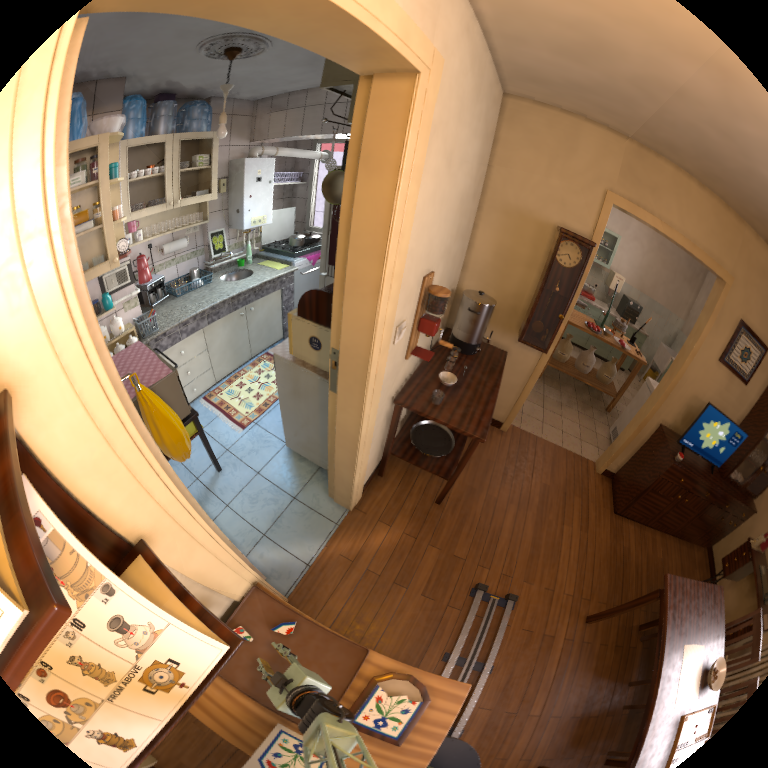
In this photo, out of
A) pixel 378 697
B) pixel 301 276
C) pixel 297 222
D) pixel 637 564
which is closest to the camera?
pixel 378 697

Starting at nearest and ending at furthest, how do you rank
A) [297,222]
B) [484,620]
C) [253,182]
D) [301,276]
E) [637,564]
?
[484,620] → [637,564] → [253,182] → [301,276] → [297,222]

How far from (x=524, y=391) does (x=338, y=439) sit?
1631 millimetres

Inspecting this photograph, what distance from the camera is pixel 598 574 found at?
144.0 cm

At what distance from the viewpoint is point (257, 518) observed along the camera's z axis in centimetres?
158.7

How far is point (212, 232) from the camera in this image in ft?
7.18

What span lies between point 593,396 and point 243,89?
5110 millimetres

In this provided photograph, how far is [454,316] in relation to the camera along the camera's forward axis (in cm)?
216.7

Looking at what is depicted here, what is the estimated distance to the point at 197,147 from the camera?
1.57 metres

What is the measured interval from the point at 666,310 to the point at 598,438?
135.80 inches

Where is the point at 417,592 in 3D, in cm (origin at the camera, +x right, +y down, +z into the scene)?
(19.5, 121.6, 138.6)

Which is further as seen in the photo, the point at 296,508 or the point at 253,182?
the point at 253,182

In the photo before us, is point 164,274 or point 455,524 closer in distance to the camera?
point 455,524

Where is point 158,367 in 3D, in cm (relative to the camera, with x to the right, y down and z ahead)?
(-114.7, -8.4, 116.8)

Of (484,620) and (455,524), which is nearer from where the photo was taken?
(484,620)

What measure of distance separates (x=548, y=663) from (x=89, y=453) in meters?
2.26

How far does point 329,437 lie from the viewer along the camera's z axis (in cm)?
139.0

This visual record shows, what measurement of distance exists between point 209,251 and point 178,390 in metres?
1.80

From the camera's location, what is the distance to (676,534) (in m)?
1.54

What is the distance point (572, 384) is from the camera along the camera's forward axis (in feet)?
10.91

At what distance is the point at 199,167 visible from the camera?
1.54 metres

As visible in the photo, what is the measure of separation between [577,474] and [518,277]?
1.84 metres

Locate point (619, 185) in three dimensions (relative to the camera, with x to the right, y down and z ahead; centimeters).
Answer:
(146.6, -123.5, 107.5)
